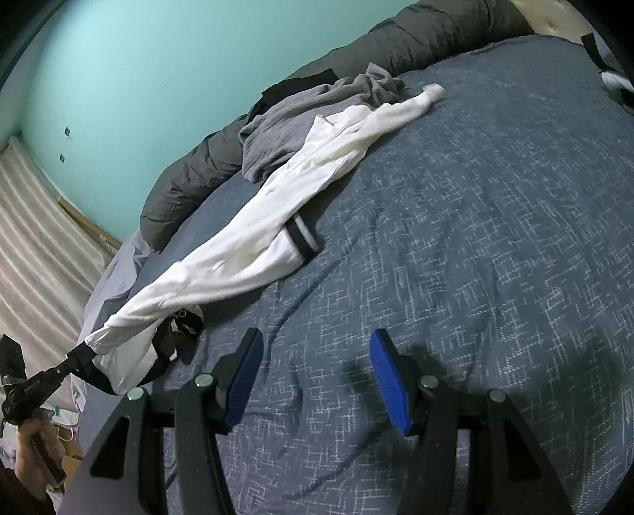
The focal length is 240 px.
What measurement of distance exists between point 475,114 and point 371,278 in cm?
27.8

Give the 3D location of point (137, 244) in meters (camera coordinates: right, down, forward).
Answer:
(-1.043, -0.156, 1.133)

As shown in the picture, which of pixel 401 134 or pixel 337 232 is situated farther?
pixel 401 134

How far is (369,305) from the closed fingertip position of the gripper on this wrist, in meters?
0.061

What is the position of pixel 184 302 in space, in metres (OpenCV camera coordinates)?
(-0.147, 0.035, 0.241)

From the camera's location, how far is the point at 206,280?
242 millimetres

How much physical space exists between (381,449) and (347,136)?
0.357 m

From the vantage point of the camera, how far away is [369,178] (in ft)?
0.908

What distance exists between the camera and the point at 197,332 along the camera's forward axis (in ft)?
0.983

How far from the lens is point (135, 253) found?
42.78 inches

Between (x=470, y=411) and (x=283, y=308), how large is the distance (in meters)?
0.189

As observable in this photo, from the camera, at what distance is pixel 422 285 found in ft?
0.519

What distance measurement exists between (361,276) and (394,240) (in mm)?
41

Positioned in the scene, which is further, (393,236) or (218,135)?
(218,135)

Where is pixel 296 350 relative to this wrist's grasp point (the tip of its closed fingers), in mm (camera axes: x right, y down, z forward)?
(-17, 28, 62)

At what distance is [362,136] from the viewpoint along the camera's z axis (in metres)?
0.301

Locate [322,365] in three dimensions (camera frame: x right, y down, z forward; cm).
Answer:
(0.5, 6.9, 17.0)

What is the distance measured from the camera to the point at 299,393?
0.167 metres

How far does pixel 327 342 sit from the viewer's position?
17.9 centimetres

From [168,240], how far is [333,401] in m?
1.041

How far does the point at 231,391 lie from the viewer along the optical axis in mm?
76

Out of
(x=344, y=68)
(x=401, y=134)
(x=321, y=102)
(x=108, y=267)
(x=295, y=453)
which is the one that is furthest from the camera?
(x=108, y=267)

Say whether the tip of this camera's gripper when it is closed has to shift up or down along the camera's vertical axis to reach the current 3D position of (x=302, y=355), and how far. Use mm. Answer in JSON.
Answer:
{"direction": "down", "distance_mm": 30}

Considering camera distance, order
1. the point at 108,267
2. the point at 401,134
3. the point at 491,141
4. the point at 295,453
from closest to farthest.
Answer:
1. the point at 295,453
2. the point at 491,141
3. the point at 401,134
4. the point at 108,267

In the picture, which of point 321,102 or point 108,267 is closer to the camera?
point 321,102

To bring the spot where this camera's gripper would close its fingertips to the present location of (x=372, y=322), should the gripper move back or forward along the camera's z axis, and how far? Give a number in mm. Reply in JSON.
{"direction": "forward", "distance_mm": 37}

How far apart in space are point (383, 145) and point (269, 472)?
1.317ft
